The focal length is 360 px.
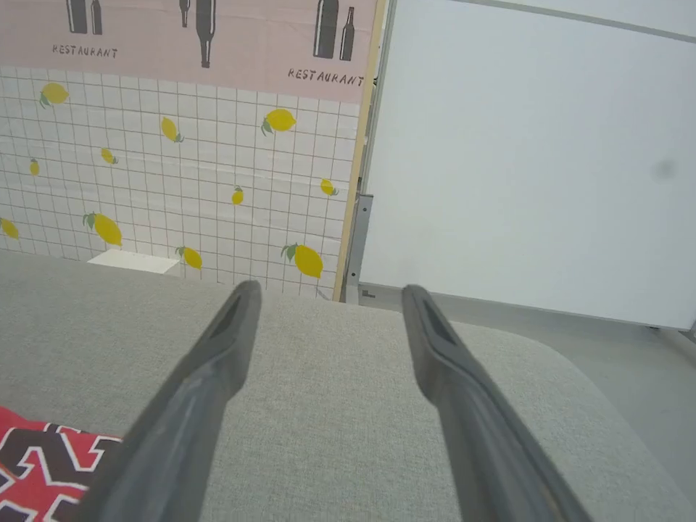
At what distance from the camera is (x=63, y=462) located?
0.656ft

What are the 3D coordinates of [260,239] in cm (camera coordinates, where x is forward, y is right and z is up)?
(97.1, -23.9, 5.9)

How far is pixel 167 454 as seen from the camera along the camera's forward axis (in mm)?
58

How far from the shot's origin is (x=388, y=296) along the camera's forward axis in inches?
47.78

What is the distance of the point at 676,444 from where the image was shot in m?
0.834

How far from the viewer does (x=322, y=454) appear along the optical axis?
262 millimetres

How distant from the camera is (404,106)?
0.980 metres

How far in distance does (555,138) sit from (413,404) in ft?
3.142

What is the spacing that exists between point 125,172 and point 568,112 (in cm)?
118.6

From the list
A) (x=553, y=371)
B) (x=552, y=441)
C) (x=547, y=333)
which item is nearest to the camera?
(x=552, y=441)

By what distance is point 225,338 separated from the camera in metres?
0.083

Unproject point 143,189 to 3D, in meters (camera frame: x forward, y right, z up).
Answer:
(0.927, -0.555, 0.194)

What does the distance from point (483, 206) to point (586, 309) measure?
0.500 m

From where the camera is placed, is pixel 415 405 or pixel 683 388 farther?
pixel 683 388

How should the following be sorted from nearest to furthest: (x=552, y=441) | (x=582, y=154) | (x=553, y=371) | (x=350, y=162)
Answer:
1. (x=552, y=441)
2. (x=553, y=371)
3. (x=350, y=162)
4. (x=582, y=154)

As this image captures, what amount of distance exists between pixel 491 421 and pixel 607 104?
1190 millimetres

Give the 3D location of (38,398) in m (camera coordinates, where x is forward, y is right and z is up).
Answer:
(0.253, -0.239, -0.107)

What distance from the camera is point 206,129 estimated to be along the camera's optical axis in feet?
2.822

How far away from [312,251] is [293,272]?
8.7 cm

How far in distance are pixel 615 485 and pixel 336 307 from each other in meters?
0.315

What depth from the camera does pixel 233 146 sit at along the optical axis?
876 millimetres

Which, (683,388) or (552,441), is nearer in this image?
(552,441)

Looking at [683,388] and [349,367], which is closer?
[349,367]
